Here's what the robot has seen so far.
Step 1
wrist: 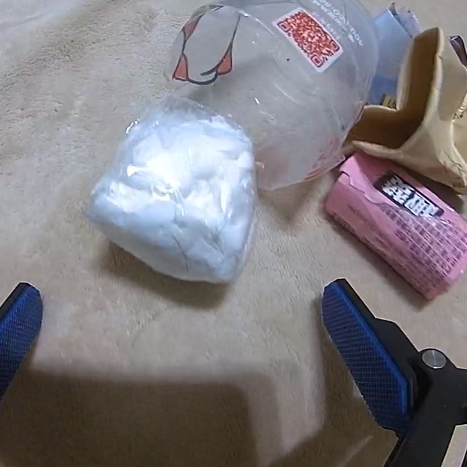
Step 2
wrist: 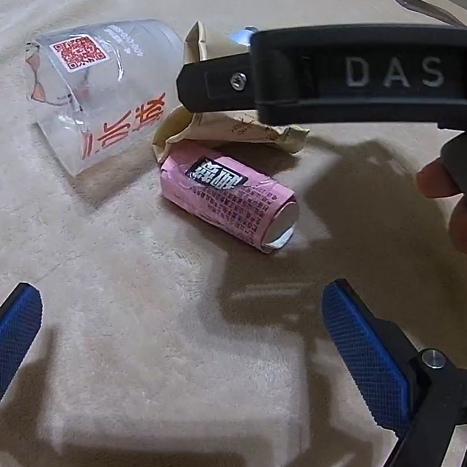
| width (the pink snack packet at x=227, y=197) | 0.03 m |
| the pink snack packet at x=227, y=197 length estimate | 0.07 m |
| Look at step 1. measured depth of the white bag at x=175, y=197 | 0.09 m |
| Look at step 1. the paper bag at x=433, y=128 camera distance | 0.10 m |
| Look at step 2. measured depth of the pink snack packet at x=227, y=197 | 0.15 m |
